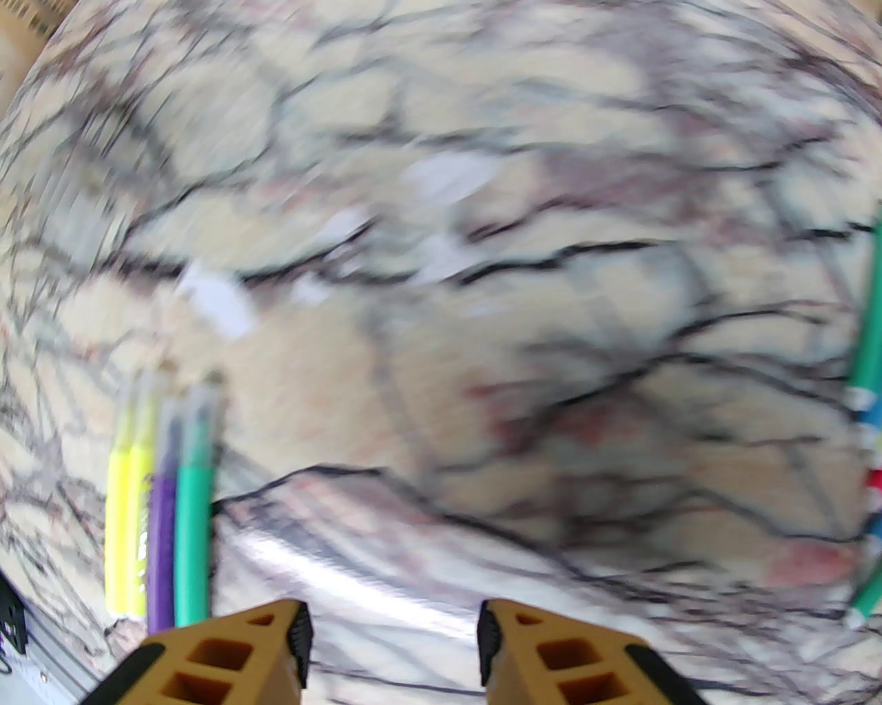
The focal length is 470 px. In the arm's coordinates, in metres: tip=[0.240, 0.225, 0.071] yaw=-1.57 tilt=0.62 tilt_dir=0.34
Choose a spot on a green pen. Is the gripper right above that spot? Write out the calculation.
Green pen: at (203, 400)
Where the gripper would land: (452, 511)
Error right in the picture ~ -0.105 m
Error up in the picture ~ 0.041 m
Picture right, in the arm's axes = (cos(yaw), sin(yaw)) = (cos(-1.57), sin(-1.57)) = (0.001, -1.000)
Picture up, in the arm's axes = (-sin(yaw), cos(yaw)) = (1.000, 0.001)
Move = error right * picture right + error up * picture up = -0.105 * (0.001, -1.000) + 0.041 * (1.000, 0.001) = (0.041, 0.105) m
Goal = tip + move = (0.240, 0.225) + (0.041, 0.105) = (0.281, 0.330) m
Length of the move = sqrt(0.041**2 + 0.105**2) = 0.113 m
Lined up (within 0.02 m)? 0.113 >= 0.02, so no
